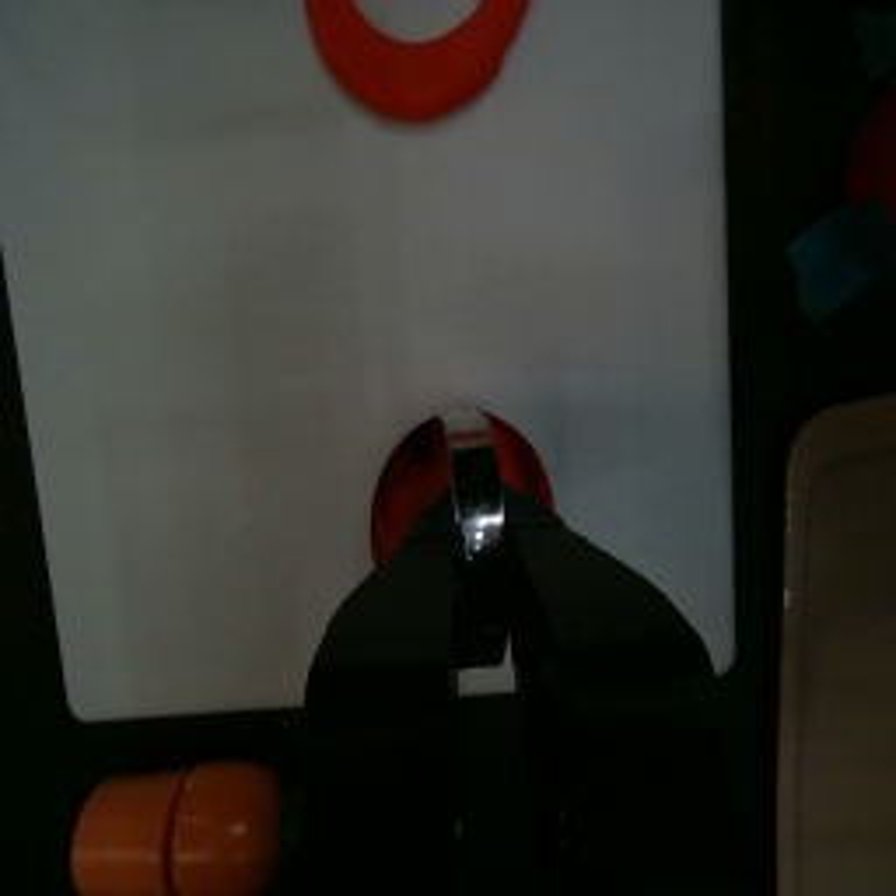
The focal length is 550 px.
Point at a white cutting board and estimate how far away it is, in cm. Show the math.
Location: (239, 285)
Endpoints: (22, 361), (725, 343)
Size in the image = sqrt((725 - 22)^2 + (361 - 343)^2) = 703 px
Physical size: about 26.8 cm
Distance from the camera = focal length * physical size / size in the image = 550 * 26.8 / 703 = 21.0 cm
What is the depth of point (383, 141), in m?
0.195
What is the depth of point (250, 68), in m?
0.195
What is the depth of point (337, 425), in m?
0.209
